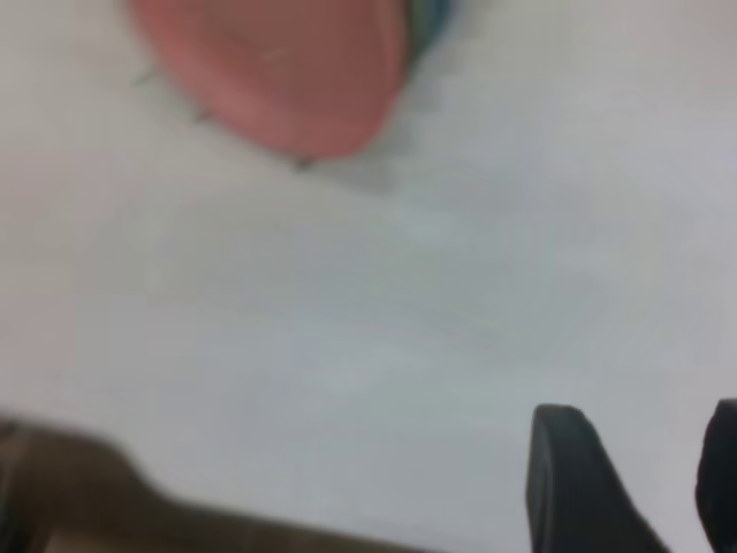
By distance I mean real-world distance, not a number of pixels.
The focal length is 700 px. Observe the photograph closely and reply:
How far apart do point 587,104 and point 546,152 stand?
5.6 cm

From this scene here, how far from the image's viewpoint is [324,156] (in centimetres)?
46.5

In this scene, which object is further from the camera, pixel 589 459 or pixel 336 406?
pixel 336 406

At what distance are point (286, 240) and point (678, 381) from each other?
26.2cm

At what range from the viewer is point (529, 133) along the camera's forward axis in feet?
1.665

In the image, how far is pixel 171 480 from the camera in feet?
1.299

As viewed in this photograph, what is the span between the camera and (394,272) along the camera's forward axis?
0.457m

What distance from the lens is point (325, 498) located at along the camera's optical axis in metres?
0.395

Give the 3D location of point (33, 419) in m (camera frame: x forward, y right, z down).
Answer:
(0.407, -0.189, 0.079)

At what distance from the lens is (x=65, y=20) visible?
1.750ft

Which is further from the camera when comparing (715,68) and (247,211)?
(715,68)

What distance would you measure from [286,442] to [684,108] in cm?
37.6

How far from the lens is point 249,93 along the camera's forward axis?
1.559 ft

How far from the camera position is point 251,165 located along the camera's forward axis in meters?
0.487

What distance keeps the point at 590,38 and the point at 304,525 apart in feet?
1.361

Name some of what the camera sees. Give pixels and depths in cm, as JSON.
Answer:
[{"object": "plate", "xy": [278, 69], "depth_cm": 45.2}]

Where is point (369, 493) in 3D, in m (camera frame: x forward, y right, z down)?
(0.397, 0.004, 0.120)

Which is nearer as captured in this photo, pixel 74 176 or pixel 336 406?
pixel 336 406
